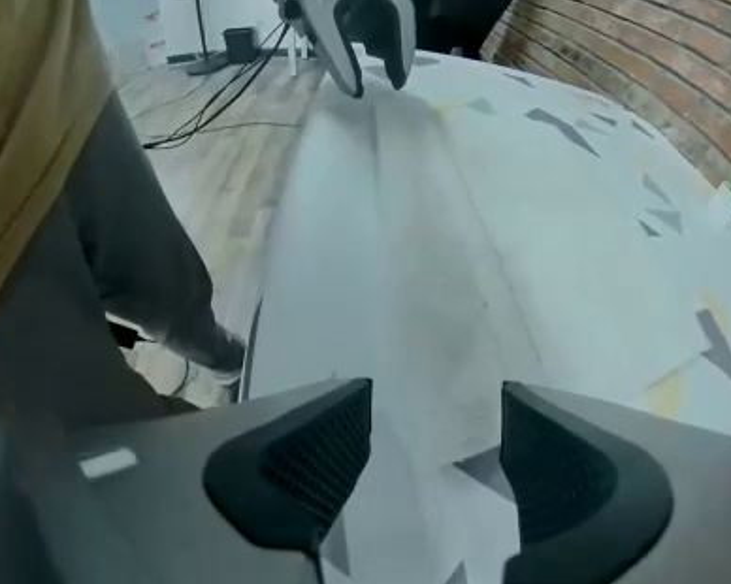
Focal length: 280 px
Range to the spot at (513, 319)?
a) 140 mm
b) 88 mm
a

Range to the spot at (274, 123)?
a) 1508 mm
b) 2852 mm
a

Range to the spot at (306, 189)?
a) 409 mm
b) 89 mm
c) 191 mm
c

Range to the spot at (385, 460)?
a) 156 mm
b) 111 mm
b

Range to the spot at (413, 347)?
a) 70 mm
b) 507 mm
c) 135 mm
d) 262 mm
c

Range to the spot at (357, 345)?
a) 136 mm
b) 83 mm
a

